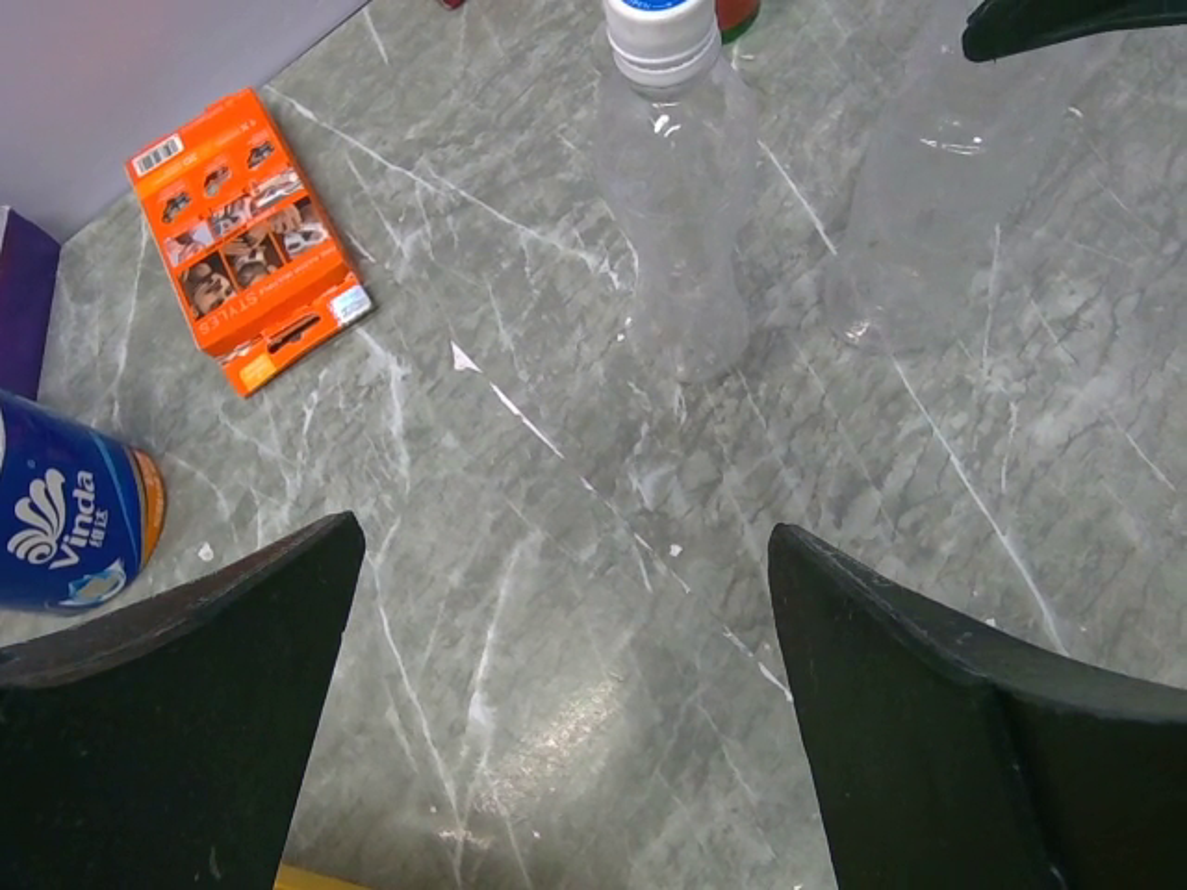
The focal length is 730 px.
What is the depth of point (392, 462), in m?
0.398
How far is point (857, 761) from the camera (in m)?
0.108
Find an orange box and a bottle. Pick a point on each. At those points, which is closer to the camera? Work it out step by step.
Orange box: pixel (266, 282), depth: about 42.4 cm
Bottle: pixel (677, 112), depth: about 22.1 cm
Depths: 22.1 < 42.4
Answer: bottle
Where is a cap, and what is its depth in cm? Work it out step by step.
Location: (664, 41)
Edge pixels: (611, 43), (720, 43)
Span in the image = 720 - 611 = 109 px
Actual span: about 3.2 cm
Distance from the camera = focal length * actual span / span in the image = 730 * 3.2 / 109 = 21.4 cm
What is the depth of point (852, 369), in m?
0.369
